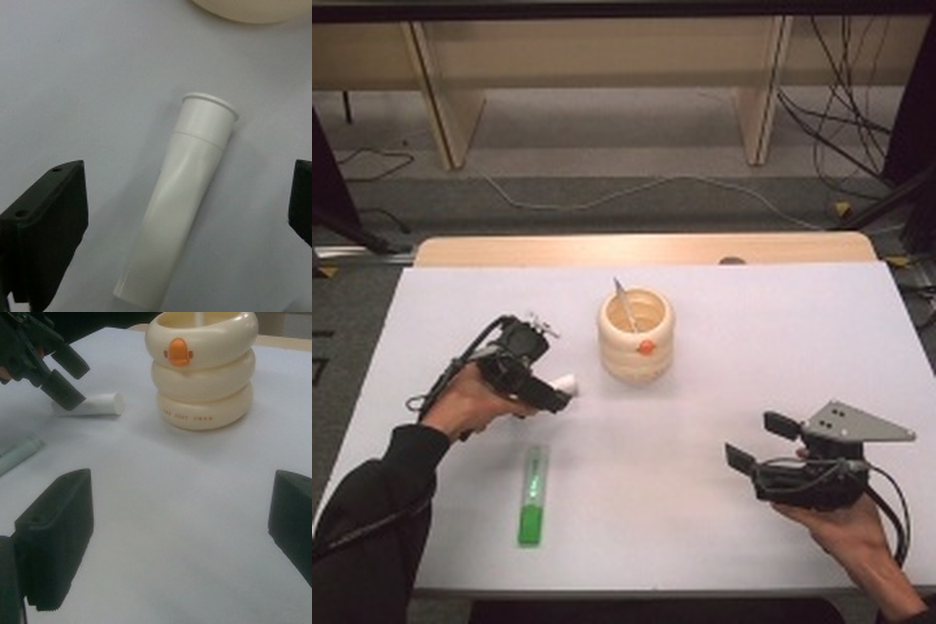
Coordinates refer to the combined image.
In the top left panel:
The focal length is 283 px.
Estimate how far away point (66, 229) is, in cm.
8.2
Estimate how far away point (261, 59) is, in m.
0.147
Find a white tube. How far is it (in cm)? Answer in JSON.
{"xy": [177, 195], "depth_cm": 11.5}
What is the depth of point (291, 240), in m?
0.130
